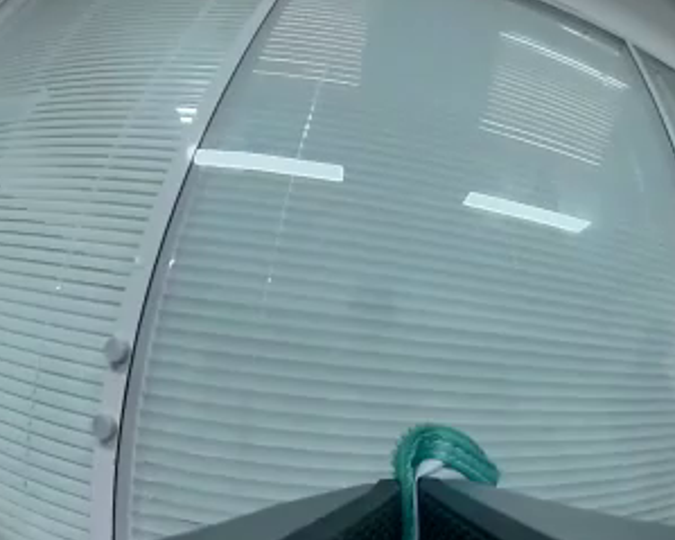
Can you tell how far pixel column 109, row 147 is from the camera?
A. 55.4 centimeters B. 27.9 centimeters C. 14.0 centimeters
A.
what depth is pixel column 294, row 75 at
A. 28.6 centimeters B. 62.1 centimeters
B.
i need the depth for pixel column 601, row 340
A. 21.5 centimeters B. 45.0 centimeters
B.
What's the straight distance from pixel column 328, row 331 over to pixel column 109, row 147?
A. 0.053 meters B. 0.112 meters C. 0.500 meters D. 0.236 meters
C.
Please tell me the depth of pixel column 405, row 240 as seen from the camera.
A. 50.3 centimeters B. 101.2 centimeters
A.
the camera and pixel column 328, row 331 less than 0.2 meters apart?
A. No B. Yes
A.
